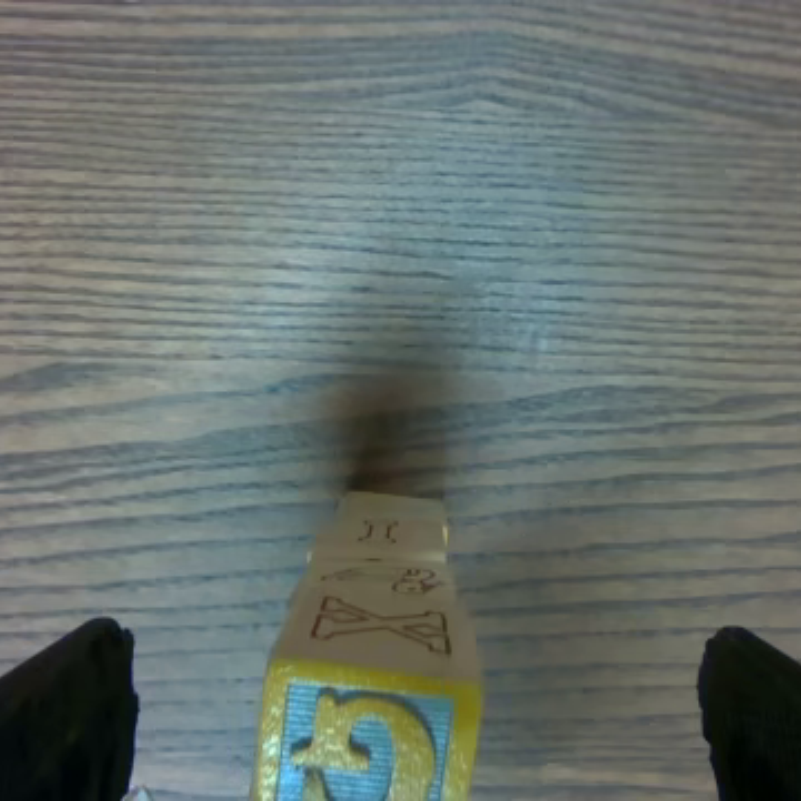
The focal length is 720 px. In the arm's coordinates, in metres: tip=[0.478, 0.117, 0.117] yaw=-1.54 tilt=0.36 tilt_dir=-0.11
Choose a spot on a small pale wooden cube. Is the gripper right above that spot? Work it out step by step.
Small pale wooden cube: at (374, 699)
Spot straight below the gripper: (430, 641)
Offset right in the picture ≈ -0.007 m
Offset up in the picture ≈ -0.005 m
Picture right, in the arm's axes = (cos(yaw), sin(yaw)) = (cos(-1.54), sin(-1.54)) = (0.031, -1.000)
Picture up, in the arm's axes = (-sin(yaw), cos(yaw)) = (1.000, 0.031)
Move = offset right * picture right + offset up * picture up = -0.007 * (0.031, -1.000) + (-0.005) * (1.000, 0.031) = (-0.005, 0.007) m
New position = tip + move = (0.478, 0.117) + (-0.005, 0.007) = (0.473, 0.124) m
Length of the move = sqrt((-0.005)^2 + 0.007^2) = 0.009 m
Lined up (within 0.02 m)? 0.009 < 0.02, so yes
